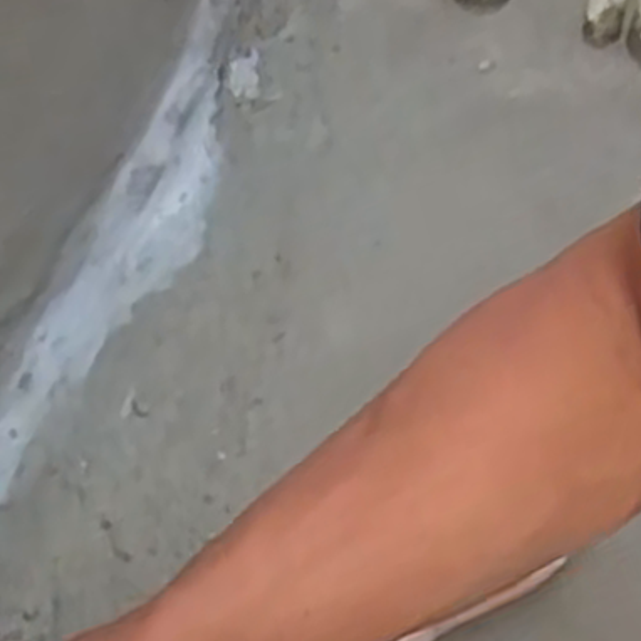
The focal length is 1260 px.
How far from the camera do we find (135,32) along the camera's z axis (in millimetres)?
644

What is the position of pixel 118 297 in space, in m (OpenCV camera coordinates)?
(-0.104, -0.012, 0.656)

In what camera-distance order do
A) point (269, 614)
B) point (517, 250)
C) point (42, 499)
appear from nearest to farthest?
point (269, 614), point (42, 499), point (517, 250)

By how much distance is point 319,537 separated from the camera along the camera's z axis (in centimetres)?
42.1

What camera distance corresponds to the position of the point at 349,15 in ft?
2.464

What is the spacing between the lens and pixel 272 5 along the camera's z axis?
754 millimetres

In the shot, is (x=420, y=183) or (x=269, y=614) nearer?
(x=269, y=614)

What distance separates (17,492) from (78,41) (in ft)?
0.701

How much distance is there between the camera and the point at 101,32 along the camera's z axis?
614 mm

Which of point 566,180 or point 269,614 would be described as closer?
point 269,614

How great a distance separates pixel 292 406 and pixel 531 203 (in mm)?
178

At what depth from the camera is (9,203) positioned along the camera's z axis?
1.905 ft

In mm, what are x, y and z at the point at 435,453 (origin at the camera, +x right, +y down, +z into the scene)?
(39, 45, 423)

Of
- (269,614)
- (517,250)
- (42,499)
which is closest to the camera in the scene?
(269,614)

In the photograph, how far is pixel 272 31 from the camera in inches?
29.15

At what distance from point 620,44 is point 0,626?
458mm

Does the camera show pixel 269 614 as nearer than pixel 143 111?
Yes

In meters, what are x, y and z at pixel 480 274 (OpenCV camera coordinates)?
(0.086, -0.025, 0.671)

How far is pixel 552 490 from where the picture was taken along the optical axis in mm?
429

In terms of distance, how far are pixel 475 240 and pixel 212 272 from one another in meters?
0.144

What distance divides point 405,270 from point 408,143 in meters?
0.088

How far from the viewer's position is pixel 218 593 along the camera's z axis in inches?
16.35

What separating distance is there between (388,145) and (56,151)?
19.4 centimetres
